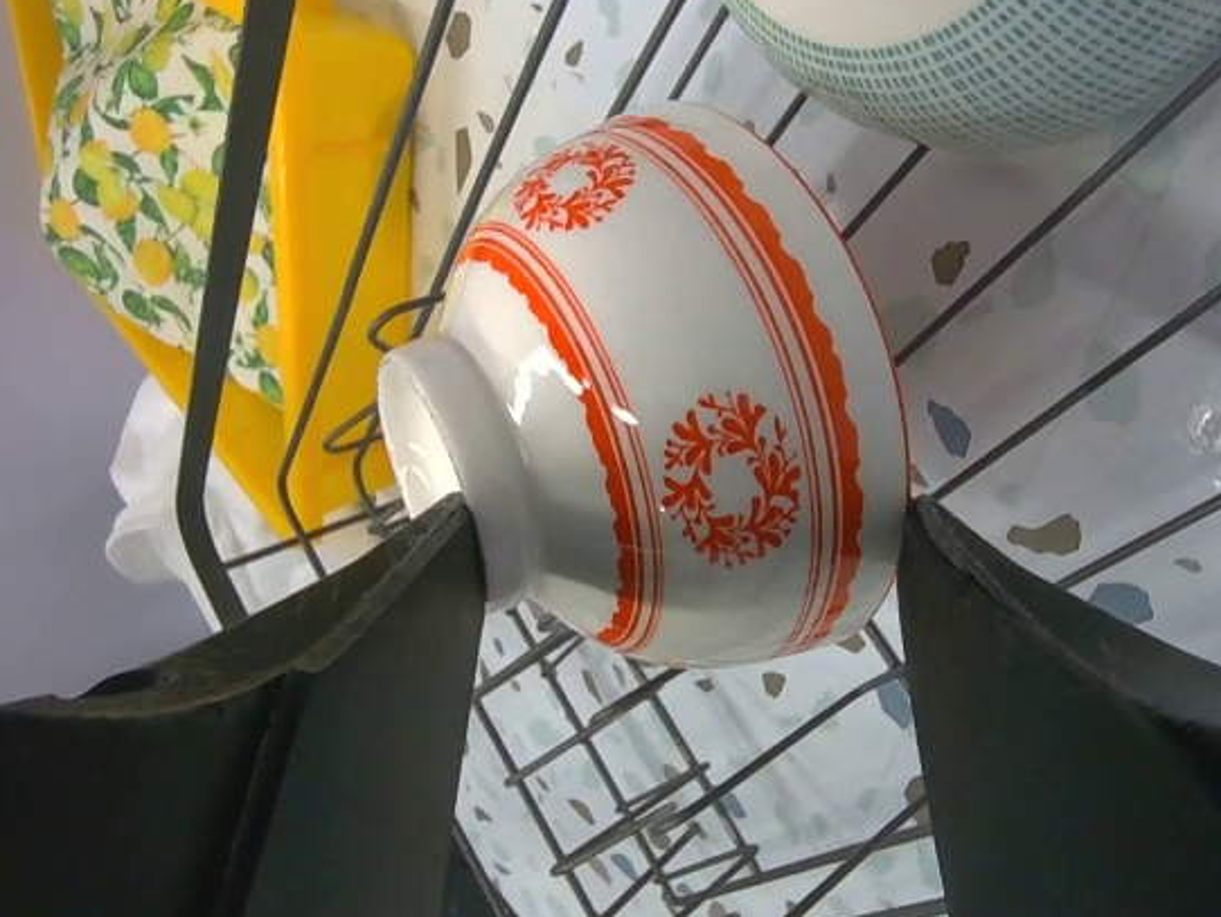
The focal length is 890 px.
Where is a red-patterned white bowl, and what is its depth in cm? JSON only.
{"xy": [649, 390], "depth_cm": 12.9}
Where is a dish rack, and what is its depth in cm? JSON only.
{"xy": [740, 868], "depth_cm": 34.3}
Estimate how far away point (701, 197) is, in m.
0.134
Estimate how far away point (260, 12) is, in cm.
18.1
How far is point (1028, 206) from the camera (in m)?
0.196
